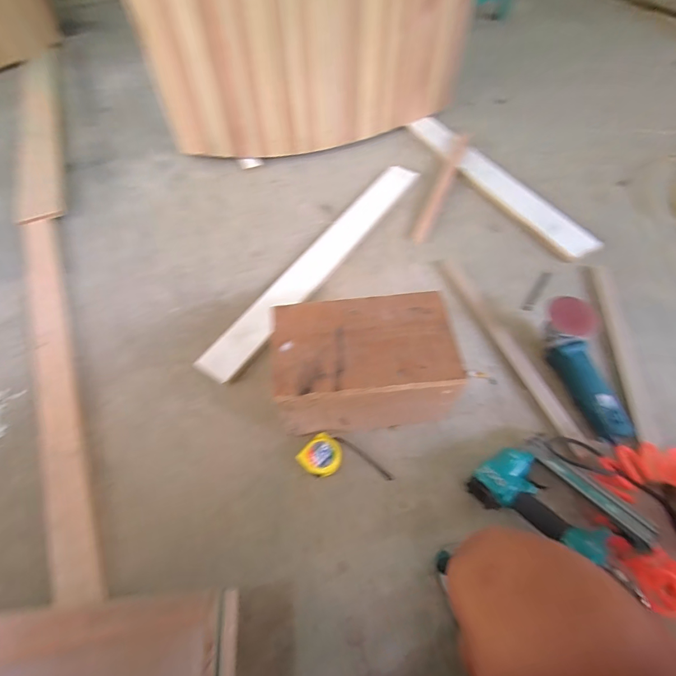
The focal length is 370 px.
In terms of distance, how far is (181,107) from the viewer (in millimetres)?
1122

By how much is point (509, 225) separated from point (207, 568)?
3.626 ft

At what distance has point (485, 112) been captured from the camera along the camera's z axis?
1507 mm

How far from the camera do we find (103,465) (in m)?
0.682

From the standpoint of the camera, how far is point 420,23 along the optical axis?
111.5cm

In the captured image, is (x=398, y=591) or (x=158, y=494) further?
(x=158, y=494)

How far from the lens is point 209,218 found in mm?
1092

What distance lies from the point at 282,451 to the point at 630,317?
90.6 centimetres

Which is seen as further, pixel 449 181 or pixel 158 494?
pixel 449 181

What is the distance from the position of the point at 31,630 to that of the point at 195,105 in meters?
1.262

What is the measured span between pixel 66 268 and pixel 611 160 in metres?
1.624

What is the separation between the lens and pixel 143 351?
2.706ft

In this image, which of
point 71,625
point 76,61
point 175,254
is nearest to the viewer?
point 71,625

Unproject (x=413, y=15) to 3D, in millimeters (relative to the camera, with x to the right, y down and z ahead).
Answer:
(224, -960, 1089)

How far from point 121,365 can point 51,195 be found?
75.8cm

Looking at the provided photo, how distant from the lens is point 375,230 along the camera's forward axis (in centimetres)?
103.7

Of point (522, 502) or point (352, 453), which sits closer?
point (522, 502)

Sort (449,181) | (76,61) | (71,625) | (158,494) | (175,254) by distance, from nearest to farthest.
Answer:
(71,625)
(158,494)
(175,254)
(449,181)
(76,61)

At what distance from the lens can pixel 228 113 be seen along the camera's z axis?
113.0 cm

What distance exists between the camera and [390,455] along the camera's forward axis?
688 millimetres

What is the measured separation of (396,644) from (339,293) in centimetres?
68.3

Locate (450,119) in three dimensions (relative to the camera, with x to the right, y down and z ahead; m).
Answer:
(0.488, -0.951, 1.589)

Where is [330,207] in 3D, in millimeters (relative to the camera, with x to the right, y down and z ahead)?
(-21, -398, 1112)
